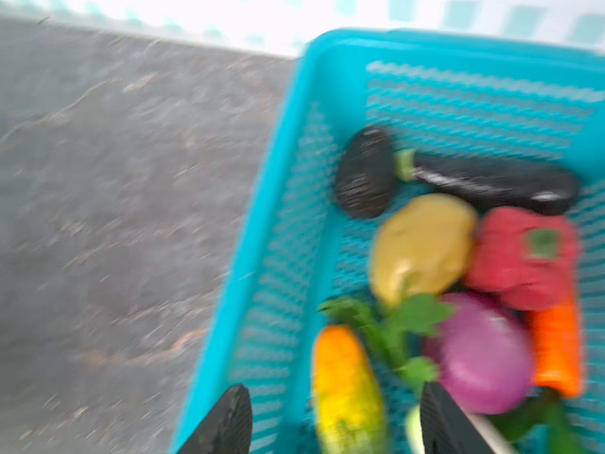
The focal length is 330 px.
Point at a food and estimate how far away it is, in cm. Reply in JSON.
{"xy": [419, 256], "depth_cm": 24.3}
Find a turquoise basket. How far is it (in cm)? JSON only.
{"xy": [465, 95], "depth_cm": 25.6}
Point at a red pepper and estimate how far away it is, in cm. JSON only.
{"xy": [524, 260], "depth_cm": 21.5}
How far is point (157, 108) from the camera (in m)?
0.38
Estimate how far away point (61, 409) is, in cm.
27.6
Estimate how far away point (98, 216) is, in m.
0.34
